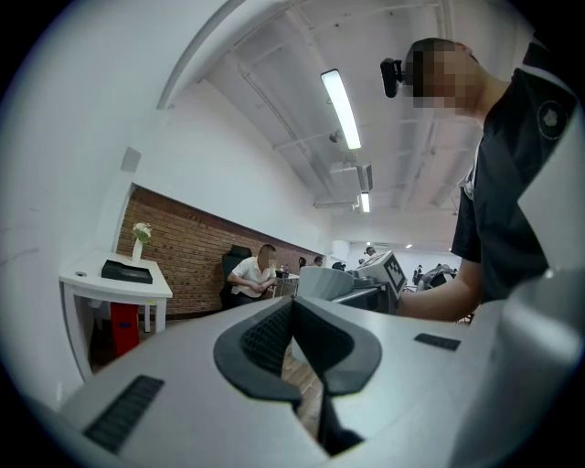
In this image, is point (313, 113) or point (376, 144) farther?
point (376, 144)

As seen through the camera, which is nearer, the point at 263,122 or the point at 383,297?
the point at 383,297

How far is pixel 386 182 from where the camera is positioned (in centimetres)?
295.5

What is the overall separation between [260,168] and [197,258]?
1631 mm

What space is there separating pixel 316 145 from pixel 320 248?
3028mm

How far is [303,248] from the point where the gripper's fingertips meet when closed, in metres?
3.410

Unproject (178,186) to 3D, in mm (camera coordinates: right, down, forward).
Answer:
(-1178, -471, 1164)

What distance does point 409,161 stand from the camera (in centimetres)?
213.8

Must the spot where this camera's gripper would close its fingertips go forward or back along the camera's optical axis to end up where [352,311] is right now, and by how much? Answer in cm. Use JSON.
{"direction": "back", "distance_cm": 3.2}

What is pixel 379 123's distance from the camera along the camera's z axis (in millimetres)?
1601

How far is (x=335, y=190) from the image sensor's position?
360.1 cm

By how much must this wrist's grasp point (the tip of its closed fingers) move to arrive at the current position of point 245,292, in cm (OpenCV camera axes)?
(-50.1, 59.5, 124.7)

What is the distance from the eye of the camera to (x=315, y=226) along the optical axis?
4.020m

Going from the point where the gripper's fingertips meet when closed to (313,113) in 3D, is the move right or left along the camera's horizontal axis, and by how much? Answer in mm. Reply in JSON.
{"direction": "right", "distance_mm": 316}

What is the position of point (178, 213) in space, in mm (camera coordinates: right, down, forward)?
(-1266, -209, 1287)

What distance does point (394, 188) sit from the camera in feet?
10.193

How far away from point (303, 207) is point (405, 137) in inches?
100.48

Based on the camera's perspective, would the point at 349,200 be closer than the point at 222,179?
No

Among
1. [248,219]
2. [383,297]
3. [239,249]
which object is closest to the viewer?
[383,297]

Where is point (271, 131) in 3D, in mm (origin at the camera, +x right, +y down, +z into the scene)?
(-351, -1701, 2009)

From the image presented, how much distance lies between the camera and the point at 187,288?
1387 mm

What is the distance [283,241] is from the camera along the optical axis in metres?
2.831

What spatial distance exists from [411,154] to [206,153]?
11.239 ft

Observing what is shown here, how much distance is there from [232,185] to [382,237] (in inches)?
172.78

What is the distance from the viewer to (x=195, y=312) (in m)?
1.464

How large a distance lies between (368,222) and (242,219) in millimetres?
4056

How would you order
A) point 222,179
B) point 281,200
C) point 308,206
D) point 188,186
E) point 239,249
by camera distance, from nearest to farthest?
1. point 188,186
2. point 222,179
3. point 239,249
4. point 281,200
5. point 308,206
